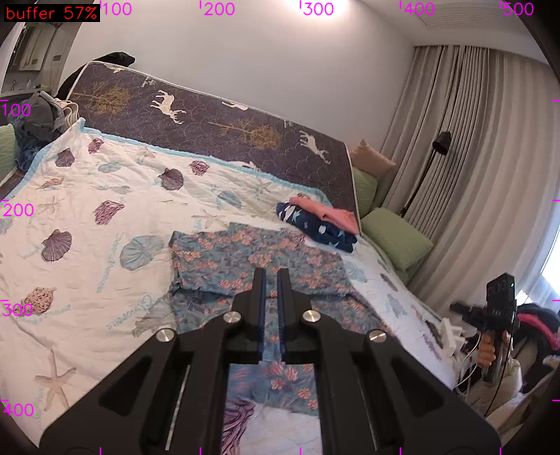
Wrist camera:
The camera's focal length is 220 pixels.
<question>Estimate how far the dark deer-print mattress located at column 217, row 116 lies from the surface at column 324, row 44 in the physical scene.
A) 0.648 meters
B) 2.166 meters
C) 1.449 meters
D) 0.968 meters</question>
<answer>D</answer>
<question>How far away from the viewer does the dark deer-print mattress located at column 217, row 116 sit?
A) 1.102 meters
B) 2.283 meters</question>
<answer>A</answer>
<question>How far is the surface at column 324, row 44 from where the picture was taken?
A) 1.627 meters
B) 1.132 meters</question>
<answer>B</answer>
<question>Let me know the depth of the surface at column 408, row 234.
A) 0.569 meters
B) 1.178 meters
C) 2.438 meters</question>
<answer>B</answer>
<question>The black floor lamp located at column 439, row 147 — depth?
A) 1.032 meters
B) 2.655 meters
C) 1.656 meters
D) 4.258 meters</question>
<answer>A</answer>
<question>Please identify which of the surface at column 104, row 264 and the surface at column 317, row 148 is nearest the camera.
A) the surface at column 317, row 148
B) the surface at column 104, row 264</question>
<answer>B</answer>
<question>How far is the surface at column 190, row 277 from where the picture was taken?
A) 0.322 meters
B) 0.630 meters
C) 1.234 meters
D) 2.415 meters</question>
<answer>A</answer>
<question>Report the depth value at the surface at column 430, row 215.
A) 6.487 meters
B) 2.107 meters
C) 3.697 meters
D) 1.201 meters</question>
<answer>D</answer>
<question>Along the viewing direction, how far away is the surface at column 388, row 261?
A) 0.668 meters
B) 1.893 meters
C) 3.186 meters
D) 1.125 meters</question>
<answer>D</answer>
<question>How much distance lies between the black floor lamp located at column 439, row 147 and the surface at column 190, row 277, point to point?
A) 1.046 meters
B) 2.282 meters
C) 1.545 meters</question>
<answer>C</answer>
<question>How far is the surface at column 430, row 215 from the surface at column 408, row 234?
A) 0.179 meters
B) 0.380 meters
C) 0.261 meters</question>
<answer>C</answer>
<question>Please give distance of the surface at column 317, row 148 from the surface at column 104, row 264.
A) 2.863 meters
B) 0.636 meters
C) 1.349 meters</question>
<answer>C</answer>
